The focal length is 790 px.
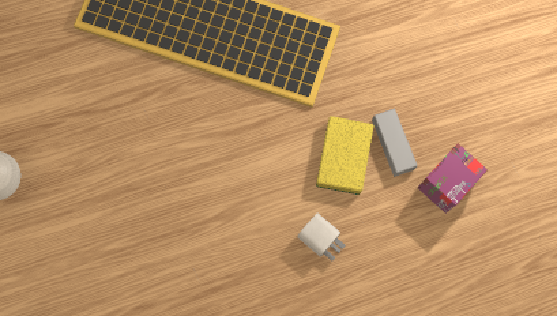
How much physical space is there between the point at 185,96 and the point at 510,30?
0.493 m

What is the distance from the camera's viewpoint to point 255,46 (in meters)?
1.135

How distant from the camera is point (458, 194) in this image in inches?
40.78

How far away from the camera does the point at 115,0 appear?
115.0 centimetres

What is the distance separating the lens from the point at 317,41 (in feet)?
3.735

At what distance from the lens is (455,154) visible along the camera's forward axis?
3.441 feet

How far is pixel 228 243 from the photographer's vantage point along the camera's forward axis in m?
1.085

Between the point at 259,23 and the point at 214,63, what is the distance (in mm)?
88

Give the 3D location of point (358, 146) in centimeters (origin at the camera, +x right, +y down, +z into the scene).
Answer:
(11.2, -1.6, 108.9)

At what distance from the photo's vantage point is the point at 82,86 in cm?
113.7

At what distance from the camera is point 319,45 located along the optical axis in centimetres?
113.7

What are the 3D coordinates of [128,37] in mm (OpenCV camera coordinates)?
(-211, -171, 1140)
